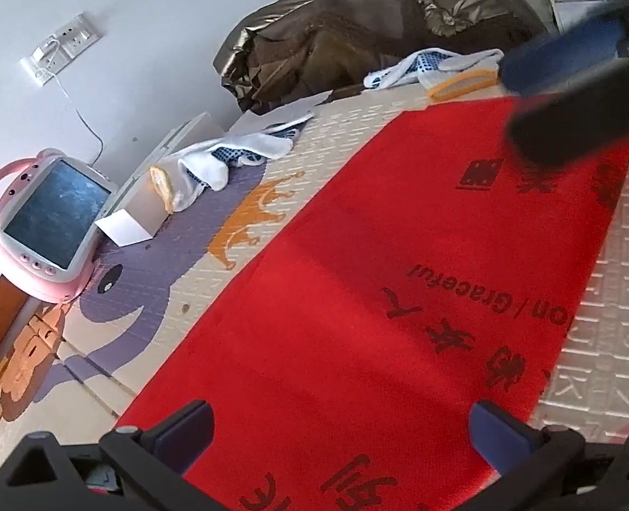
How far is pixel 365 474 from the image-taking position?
0.486 feet

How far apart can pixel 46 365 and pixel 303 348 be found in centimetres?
40.6

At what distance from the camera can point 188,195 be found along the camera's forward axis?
45.6cm

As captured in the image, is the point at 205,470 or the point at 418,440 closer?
the point at 418,440

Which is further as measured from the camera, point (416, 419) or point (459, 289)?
point (459, 289)

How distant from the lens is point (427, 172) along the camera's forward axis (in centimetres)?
26.6

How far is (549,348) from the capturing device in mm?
145

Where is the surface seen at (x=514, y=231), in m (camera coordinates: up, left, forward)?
(0.015, -0.104, 0.195)

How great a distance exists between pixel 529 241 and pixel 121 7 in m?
1.01

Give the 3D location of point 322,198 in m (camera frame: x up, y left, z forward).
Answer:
(0.043, -0.005, 0.308)

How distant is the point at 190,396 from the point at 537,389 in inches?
7.53

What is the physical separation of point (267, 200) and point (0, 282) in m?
0.62

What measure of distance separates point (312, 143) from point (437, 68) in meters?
0.14

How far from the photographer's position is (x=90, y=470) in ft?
0.25

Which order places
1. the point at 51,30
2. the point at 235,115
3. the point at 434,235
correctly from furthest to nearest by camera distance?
the point at 235,115, the point at 51,30, the point at 434,235

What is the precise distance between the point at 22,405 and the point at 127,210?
288mm

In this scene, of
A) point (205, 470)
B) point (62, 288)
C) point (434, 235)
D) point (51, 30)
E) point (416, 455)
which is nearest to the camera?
point (416, 455)

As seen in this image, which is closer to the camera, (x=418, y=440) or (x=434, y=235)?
(x=418, y=440)

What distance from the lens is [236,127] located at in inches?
21.52

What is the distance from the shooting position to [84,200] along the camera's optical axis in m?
0.58

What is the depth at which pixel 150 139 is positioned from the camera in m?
0.87

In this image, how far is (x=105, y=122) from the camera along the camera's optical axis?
2.568ft

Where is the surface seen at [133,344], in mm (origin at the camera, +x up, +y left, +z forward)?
(-73, 159, 326)
